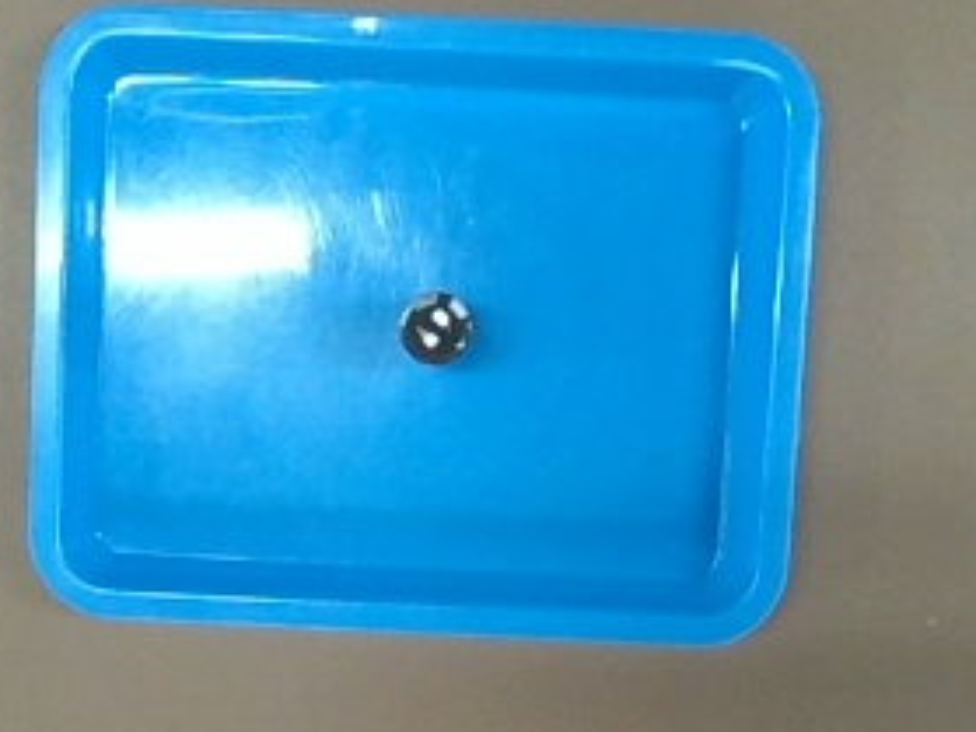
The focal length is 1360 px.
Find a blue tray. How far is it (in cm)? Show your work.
Location: (421, 309)
Endpoints: (38, 307), (803, 343)
Span in the image = sqrt((803 - 38)**2 + (343 - 307)**2) = 766 px
Real span ~ 33.3 cm
Depth = focal length * real span / span in the image = 1360 * 33.3 / 766 = 59.1 cm
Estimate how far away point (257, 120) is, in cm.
60.3
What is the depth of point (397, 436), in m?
0.617
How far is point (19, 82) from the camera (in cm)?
60.2
